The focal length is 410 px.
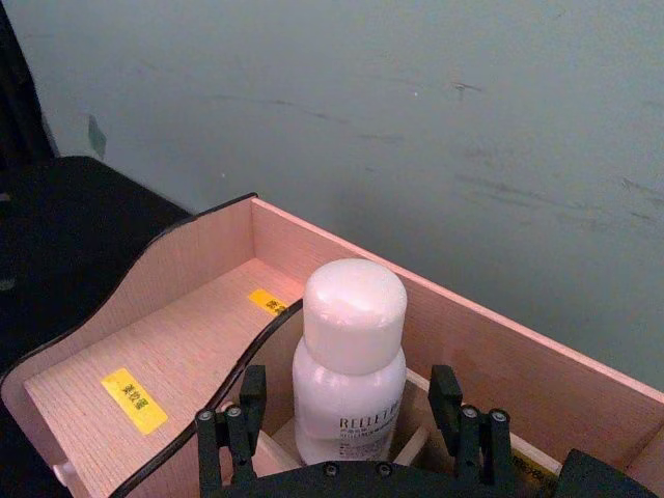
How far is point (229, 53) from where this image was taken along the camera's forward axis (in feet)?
1.280

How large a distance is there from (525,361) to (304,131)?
0.862ft

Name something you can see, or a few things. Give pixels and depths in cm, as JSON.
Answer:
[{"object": "bottle", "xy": [352, 358], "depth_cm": 13.4}]

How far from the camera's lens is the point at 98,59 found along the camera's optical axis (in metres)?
0.562

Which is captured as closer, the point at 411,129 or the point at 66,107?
the point at 411,129

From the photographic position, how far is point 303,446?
173 mm

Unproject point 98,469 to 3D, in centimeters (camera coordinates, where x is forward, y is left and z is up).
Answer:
(19.0, 10.9, -10.4)

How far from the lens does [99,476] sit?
7.38 inches

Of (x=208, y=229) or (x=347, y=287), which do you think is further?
(x=208, y=229)

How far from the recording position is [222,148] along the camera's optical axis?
462 mm

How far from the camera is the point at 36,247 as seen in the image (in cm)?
48.5

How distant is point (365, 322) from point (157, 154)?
0.530 meters

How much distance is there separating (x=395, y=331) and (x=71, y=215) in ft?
1.845

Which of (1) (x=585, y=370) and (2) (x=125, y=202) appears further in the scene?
(2) (x=125, y=202)

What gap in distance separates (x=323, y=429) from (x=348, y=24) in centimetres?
27.4

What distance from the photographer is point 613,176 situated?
0.231 metres

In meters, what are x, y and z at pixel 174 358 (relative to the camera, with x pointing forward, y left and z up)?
(0.246, 0.093, -0.066)

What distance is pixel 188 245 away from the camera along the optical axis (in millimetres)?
280
